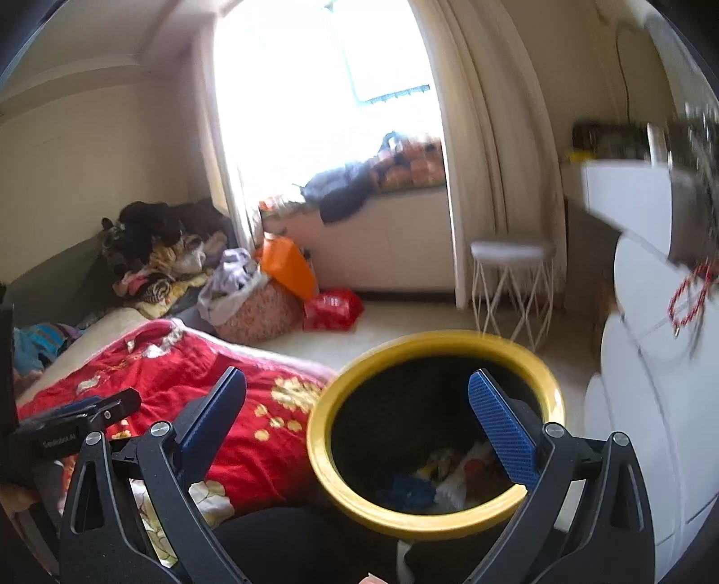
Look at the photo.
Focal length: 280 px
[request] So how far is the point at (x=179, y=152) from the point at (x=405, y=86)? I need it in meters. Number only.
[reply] 2.25
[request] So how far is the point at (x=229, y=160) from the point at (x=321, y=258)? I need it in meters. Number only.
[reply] 0.98
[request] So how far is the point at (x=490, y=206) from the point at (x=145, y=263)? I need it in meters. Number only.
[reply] 1.98
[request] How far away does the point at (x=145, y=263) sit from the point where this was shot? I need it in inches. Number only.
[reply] 55
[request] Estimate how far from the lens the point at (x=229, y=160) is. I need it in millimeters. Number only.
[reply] 1620
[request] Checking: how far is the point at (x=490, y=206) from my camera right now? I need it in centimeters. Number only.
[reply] 107
